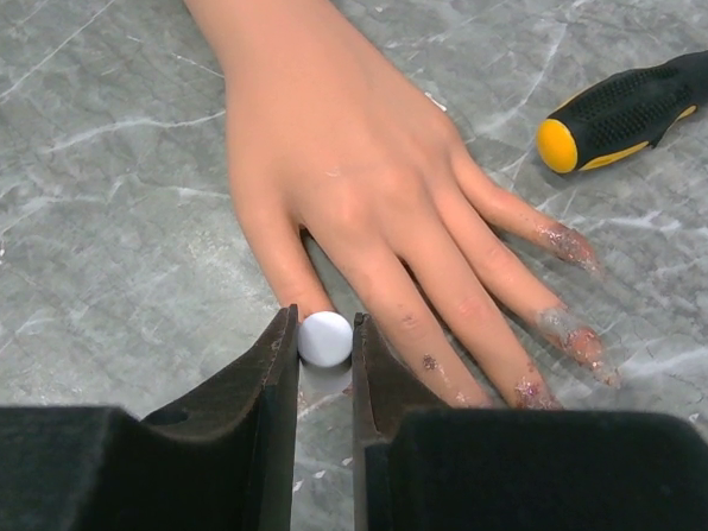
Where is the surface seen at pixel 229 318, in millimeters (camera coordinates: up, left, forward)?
(-20, 47, 195)

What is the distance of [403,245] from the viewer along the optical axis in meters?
0.17

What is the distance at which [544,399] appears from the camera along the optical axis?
0.17 m

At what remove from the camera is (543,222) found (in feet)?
0.61

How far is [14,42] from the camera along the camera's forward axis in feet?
0.73

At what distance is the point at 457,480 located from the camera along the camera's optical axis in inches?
1.23

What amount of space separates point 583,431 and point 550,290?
0.16 m

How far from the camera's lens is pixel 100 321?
19.5cm

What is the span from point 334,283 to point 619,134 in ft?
0.38

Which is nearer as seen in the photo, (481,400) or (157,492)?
(157,492)

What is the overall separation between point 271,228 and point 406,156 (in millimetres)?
53

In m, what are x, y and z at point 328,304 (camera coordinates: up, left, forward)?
(-0.014, 0.009, 0.181)

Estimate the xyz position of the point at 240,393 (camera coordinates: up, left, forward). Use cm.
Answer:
(-2.1, 1.9, 8.6)

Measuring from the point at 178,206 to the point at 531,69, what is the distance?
0.516 feet

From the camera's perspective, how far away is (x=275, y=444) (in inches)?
3.76

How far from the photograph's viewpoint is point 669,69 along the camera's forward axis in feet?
0.62

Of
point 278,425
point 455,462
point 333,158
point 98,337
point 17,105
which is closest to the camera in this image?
point 455,462

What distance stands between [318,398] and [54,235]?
12.3cm

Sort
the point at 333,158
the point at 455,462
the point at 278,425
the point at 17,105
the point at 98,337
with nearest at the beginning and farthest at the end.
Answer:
the point at 455,462 < the point at 278,425 < the point at 333,158 < the point at 98,337 < the point at 17,105

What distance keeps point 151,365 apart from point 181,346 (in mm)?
13

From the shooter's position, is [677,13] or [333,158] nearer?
[333,158]

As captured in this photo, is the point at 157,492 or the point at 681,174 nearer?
the point at 157,492

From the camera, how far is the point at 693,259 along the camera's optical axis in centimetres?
19.9
